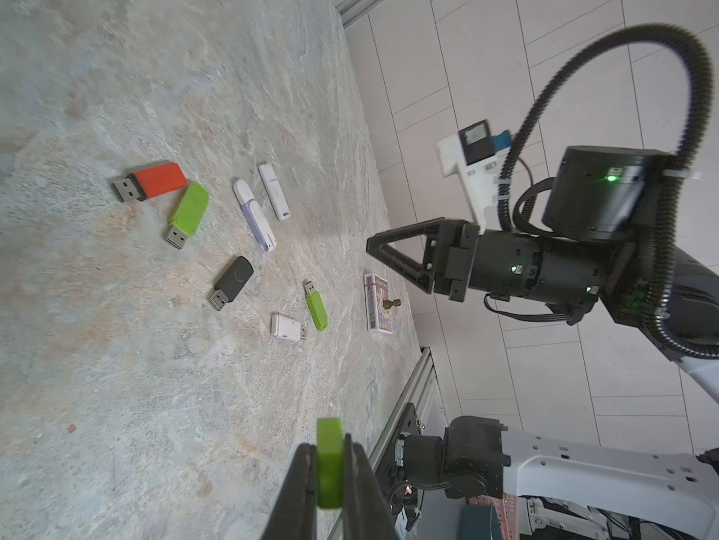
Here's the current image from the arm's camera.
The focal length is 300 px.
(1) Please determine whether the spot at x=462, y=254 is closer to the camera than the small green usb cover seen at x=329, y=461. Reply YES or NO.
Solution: NO
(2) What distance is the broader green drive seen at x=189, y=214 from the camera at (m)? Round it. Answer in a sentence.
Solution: The broader green drive seen at x=189, y=214 appears at a camera distance of 0.22 meters.
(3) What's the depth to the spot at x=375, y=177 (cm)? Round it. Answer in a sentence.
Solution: The spot at x=375, y=177 has a depth from the camera of 64 centimeters.
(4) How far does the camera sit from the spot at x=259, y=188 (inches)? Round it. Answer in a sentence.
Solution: Measured from the camera, the spot at x=259, y=188 is 12 inches away.
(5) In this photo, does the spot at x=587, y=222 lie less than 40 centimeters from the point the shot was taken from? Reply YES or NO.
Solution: YES
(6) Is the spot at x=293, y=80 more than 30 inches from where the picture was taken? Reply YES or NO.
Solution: NO
